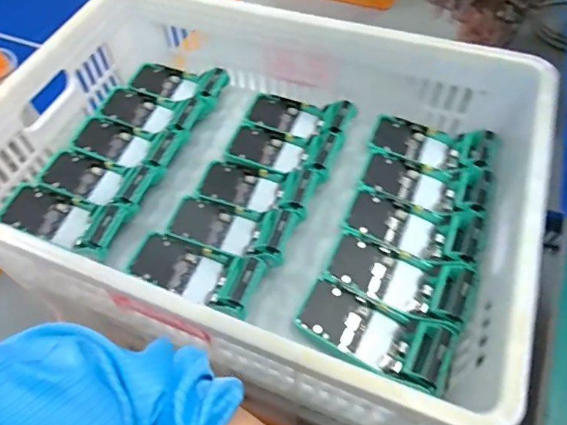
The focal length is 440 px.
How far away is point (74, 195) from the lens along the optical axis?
2.120 ft

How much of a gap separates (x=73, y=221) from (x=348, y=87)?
0.465m

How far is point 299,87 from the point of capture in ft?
2.438

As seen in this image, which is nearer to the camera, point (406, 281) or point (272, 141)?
point (406, 281)

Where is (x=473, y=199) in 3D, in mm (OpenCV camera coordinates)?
(250, -17, 605)

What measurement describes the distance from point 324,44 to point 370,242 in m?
0.303

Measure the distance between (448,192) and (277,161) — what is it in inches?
10.00

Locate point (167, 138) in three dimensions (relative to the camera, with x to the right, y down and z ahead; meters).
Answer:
(-0.179, -0.114, 0.675)

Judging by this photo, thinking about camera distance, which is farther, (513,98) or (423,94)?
(423,94)

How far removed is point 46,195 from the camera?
2.084 ft

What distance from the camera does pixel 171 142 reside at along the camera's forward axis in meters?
0.672

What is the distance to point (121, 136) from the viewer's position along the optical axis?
0.724 meters

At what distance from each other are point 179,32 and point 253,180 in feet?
0.996

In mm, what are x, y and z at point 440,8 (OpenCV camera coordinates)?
(524, -684, 1526)

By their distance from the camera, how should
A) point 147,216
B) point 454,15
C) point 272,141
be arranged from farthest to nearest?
point 454,15 > point 272,141 > point 147,216

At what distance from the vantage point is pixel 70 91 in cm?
67.9

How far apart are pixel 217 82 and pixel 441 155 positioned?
0.379m

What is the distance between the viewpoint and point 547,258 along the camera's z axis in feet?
1.574

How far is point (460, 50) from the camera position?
1.910ft

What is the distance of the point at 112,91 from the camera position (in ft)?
2.511

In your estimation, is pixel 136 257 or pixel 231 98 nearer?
pixel 136 257

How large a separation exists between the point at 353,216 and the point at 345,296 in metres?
0.116

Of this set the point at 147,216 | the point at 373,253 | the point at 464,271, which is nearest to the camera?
the point at 464,271
